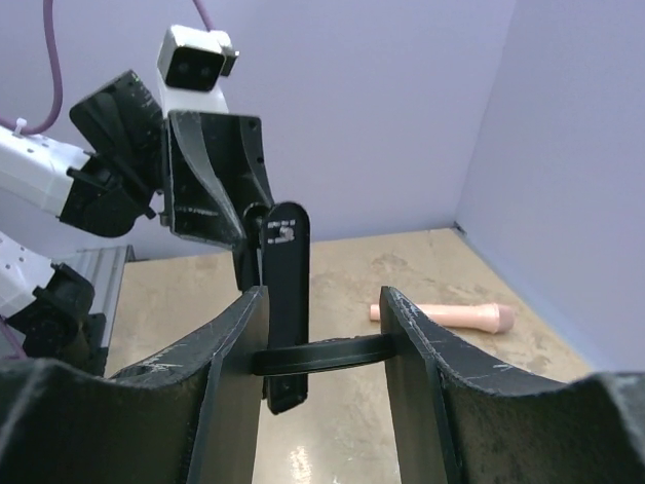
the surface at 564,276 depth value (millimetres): 688
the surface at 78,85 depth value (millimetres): 628
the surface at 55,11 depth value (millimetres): 573
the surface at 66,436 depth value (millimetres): 39
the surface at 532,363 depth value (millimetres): 612
